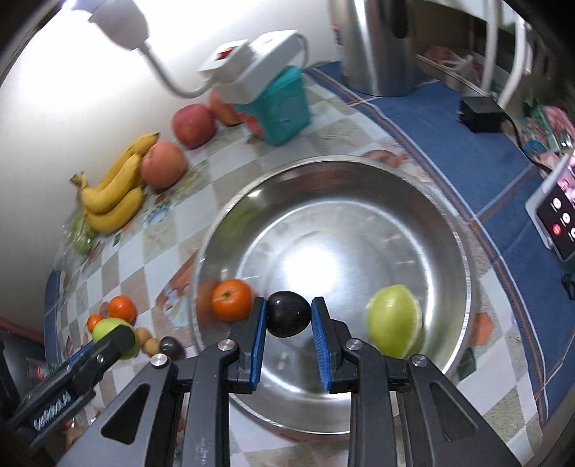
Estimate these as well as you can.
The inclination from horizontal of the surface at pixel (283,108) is 85 degrees.
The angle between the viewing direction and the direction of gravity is 30 degrees.
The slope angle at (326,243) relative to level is 2 degrees.
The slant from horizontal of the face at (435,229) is 59 degrees.
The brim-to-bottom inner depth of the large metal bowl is 32mm.
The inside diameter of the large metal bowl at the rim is 217mm.
